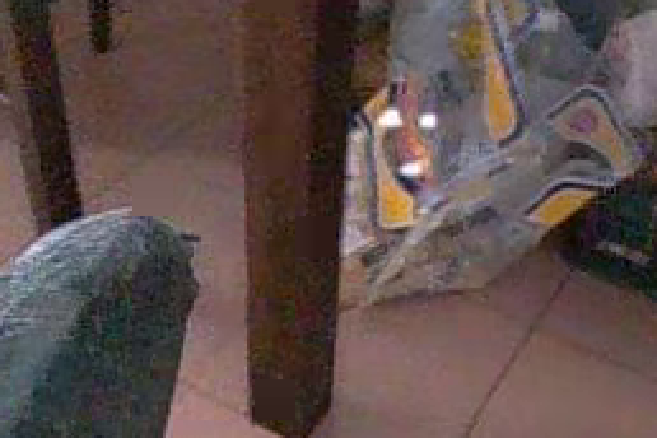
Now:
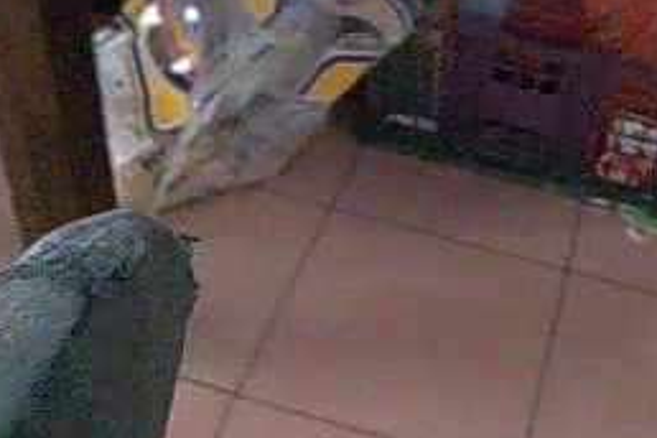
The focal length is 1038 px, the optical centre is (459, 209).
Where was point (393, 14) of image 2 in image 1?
[623, 145]
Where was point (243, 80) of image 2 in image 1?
[473, 193]
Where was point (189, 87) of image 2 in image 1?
[416, 191]
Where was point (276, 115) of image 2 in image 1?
[497, 231]
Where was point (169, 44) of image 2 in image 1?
[403, 148]
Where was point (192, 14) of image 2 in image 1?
[429, 121]
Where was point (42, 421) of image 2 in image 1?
on the gripper
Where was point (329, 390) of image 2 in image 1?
out of view
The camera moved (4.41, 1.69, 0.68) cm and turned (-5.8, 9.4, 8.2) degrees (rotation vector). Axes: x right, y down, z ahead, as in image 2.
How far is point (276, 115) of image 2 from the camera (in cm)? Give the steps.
In image 1: (497, 231)
Lens distortion: small
Without the rotation = (497, 231) rotated by (5.8, -9.4, -8.2) degrees = (321, 132)
Parallax in x = 321 - 276 = 45 px
Pixels from centre = 321 - 459 = -138 px
Depth = (focal length * move right - pixels from centre * move ahead) / parallax = (1038 * 4.41 - (-138) * 0.68) / 45 = (4577.58 - (-93.84)) / 45 = 4671.42 / 45 = 103.8 cm
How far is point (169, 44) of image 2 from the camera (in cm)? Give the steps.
In image 1: (403, 148)
Lens distortion: small
Without the rotation = (403, 148) rotated by (5.8, -9.4, -8.2) degrees = (212, 60)
Parallax in x = 212 - 169 = 43 px
Pixels from centre = 212 - 459 = -247 px
Depth = (focal length * move right - pixels from centre * move ahead) / parallax = (1038 * 4.41 - (-247) * 0.68) / 43 = (4577.58 - (-167.96)) / 43 = 4745.54 / 43 = 110.4 cm
